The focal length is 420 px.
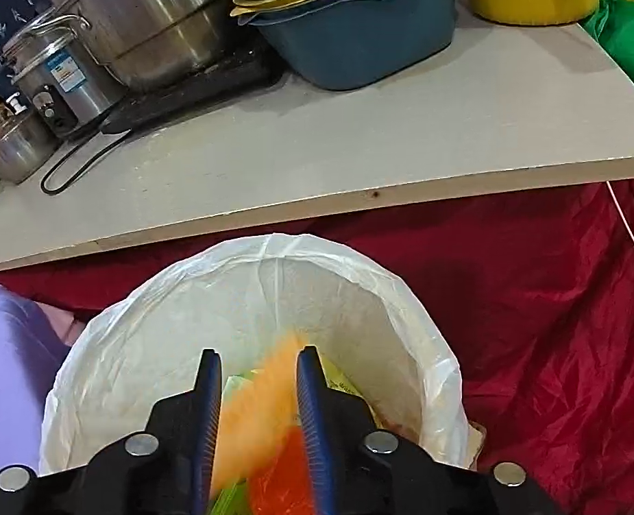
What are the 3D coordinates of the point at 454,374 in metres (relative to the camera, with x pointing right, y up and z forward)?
(0.061, -0.050, 0.174)

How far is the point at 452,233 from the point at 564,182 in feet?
0.627

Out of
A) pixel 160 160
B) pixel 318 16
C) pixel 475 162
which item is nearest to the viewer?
pixel 475 162

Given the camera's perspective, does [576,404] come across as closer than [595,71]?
No

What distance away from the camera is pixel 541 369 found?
54.2 centimetres

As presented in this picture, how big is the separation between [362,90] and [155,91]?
0.980 feet

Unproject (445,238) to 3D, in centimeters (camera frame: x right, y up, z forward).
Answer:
(13.1, 1.9, 41.9)

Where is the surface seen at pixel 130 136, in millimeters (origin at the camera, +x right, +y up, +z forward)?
(-272, 182, 570)

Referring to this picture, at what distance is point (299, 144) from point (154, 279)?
0.159 meters

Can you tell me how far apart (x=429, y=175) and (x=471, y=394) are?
0.482m

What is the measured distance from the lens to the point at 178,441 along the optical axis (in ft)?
0.258

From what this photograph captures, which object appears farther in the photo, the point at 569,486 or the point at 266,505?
the point at 569,486

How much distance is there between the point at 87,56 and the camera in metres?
0.619

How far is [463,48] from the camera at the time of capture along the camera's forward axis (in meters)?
0.362

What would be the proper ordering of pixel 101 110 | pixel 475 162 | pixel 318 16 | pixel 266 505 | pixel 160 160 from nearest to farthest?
pixel 266 505 → pixel 475 162 → pixel 318 16 → pixel 160 160 → pixel 101 110

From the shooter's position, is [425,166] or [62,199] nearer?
[425,166]

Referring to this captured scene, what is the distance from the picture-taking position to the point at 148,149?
1.599 feet

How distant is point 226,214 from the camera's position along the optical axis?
31.1 centimetres

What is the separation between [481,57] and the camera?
0.338 metres

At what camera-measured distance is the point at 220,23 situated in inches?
17.95

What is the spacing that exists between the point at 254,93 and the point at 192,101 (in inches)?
3.22

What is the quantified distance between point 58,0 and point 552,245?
25.85 inches

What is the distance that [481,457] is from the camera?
1.955ft
